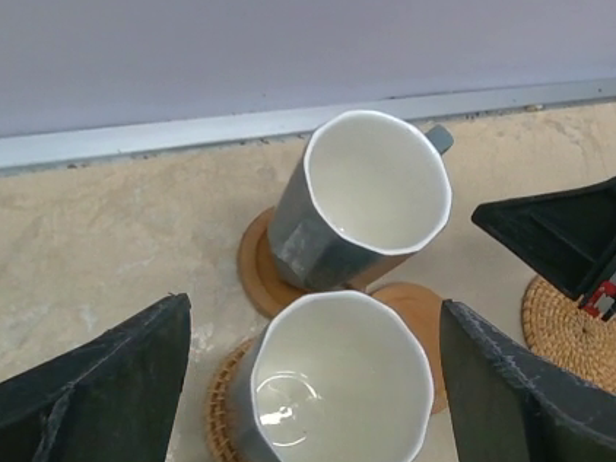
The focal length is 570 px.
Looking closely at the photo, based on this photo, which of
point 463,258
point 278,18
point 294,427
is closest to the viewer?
point 294,427

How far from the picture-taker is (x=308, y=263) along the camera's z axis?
31.3 cm

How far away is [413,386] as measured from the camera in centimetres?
25.6

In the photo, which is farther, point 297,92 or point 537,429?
point 297,92

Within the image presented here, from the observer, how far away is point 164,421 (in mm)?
131

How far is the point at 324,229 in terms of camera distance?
27.3 cm

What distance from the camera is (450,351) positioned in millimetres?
134

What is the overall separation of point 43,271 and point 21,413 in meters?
0.28

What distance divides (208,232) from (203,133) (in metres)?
0.08

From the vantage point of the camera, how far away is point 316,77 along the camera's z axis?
1.422ft

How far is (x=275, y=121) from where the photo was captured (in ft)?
1.43

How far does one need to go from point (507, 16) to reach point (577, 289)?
24.2 cm

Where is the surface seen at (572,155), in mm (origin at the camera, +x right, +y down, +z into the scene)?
(249, -71, 517)

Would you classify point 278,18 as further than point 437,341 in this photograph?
No

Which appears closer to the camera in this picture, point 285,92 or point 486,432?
point 486,432

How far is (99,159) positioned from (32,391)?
31.6 centimetres

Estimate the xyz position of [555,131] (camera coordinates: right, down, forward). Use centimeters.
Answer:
(23.4, -9.4, 52.1)

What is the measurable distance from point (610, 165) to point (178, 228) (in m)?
0.41

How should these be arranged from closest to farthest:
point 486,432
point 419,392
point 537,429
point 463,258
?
1. point 537,429
2. point 486,432
3. point 419,392
4. point 463,258

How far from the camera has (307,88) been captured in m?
0.44

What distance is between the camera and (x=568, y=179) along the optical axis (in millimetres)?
503

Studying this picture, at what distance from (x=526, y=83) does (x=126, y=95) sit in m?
0.38

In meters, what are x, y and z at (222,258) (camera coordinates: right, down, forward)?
(-0.055, 0.018, 0.374)
